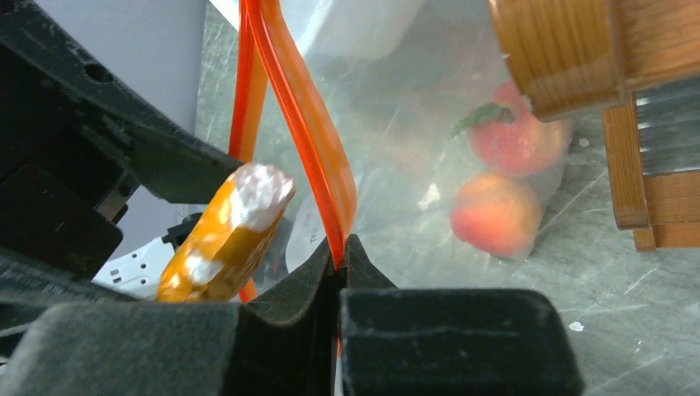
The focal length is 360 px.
In this picture, how far from the camera is pixel (x=344, y=131) (inches)?
17.7 in from the camera.
In this picture, how far from the camera is pixel (x=548, y=43) (inches)?
1.5 in from the camera.
In this picture, how far from the camera is pixel (x=498, y=68) (inches)?
12.8 in from the camera.
In this picture, how far from the camera is pixel (x=522, y=185) (inches)?
10.8 in from the camera.
